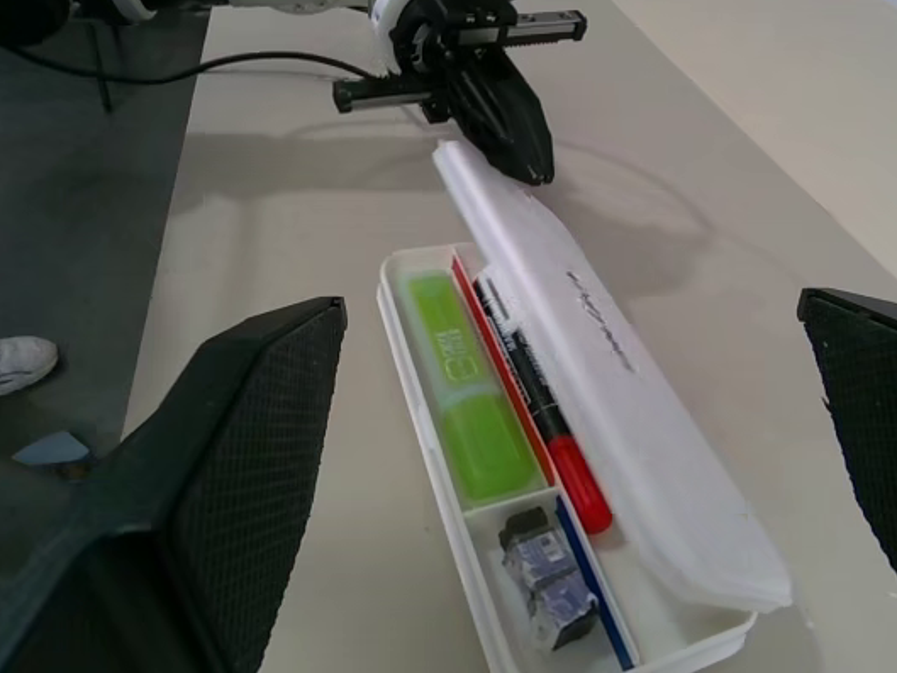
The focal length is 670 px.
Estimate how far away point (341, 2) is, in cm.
34.5
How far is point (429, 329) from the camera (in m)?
0.281
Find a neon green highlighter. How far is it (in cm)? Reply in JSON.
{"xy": [487, 451], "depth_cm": 24.3}
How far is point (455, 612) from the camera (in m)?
0.220
